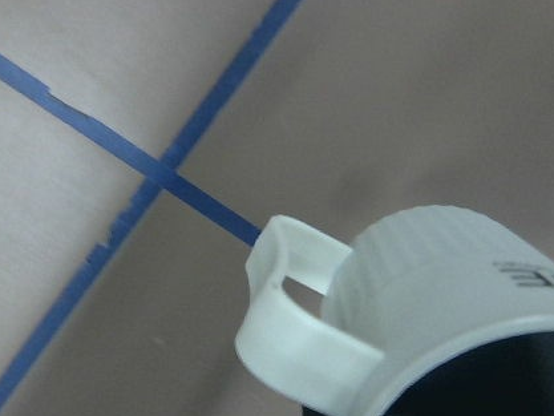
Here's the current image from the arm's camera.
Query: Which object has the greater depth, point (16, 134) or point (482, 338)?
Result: Point (16, 134).
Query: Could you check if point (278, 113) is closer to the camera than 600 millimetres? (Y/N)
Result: Y.
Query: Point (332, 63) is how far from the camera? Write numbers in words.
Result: Two hundred eighty-eight millimetres.
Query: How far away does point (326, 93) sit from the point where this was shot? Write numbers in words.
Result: Two hundred ninety-one millimetres.
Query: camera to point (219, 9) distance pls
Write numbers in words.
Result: Two hundred eighty millimetres.
